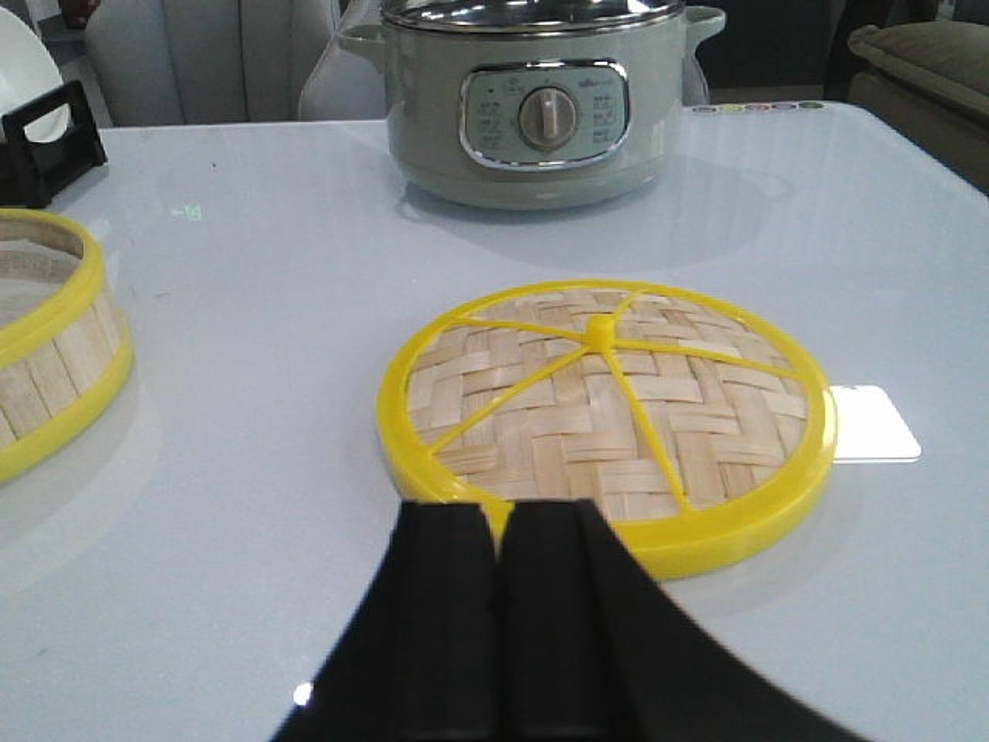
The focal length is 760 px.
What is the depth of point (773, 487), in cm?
31.8
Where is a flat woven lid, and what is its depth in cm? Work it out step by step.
Position in the image: (606, 405)
Edge pixels: (396, 358), (826, 477)
Apparent size = sqrt((826 - 396)**2 + (477 - 358)**2) = 446 px
Physical size ~ 21.6 cm
Distance = focal length * physical size / apparent size = 760 * 21.6 / 446 = 36.8 cm
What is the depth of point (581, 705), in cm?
7.5
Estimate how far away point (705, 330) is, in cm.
40.3
